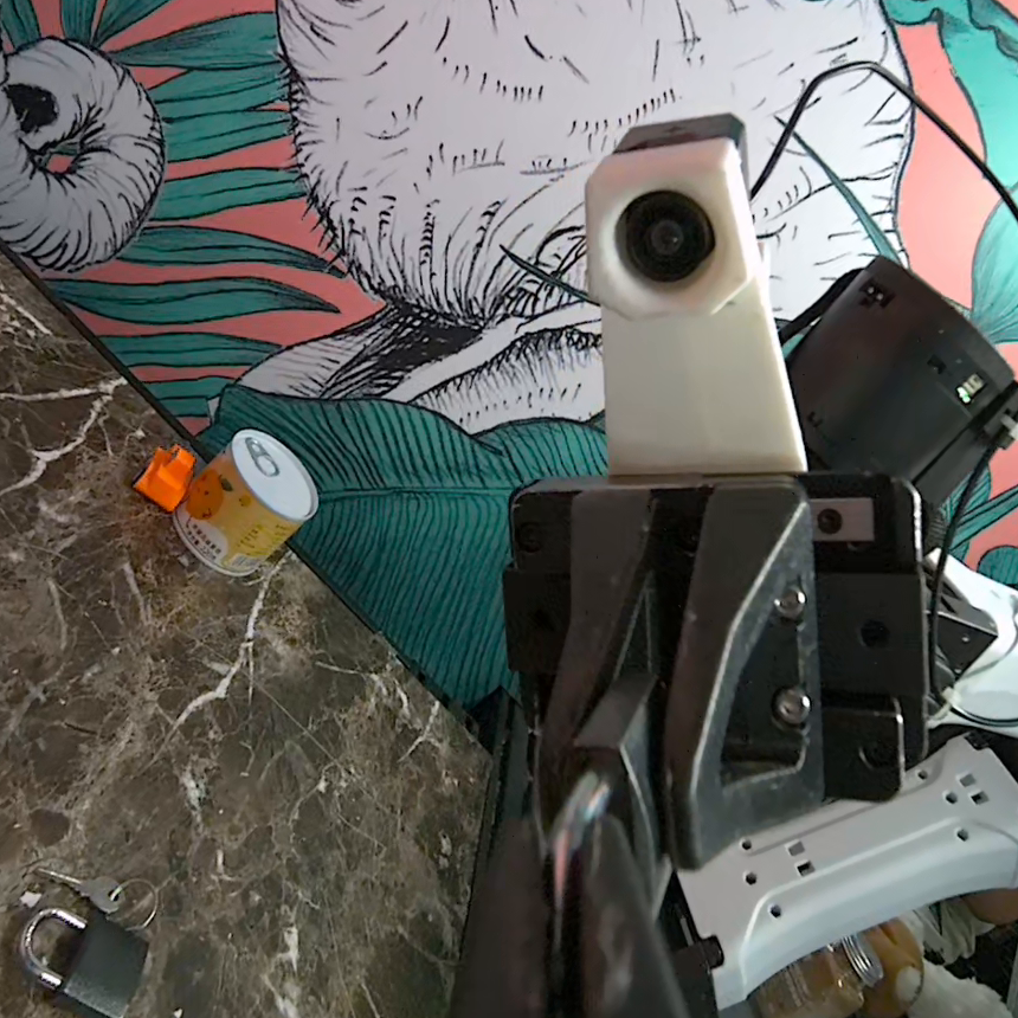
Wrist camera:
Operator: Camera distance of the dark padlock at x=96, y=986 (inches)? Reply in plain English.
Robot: The dark padlock at x=96, y=986 appears at a camera distance of 12.6in.
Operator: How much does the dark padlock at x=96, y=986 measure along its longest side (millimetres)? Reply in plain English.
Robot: The maximum extent of the dark padlock at x=96, y=986 is roughly 51mm.
